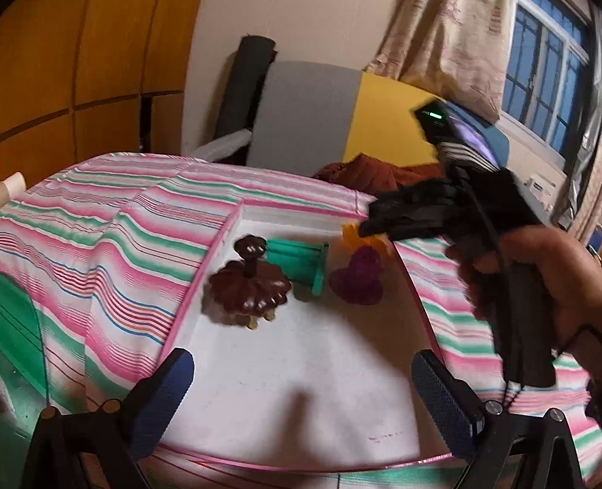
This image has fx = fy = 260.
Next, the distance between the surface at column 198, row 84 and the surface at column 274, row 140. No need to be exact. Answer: 65 cm
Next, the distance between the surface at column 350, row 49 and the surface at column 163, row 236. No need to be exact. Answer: 122 cm
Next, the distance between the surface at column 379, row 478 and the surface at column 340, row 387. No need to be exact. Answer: 7 cm
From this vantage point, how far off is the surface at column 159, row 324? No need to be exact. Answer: 18 cm
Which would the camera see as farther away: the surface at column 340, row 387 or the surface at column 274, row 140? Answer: The surface at column 274, row 140
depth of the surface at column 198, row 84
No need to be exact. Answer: 114 cm
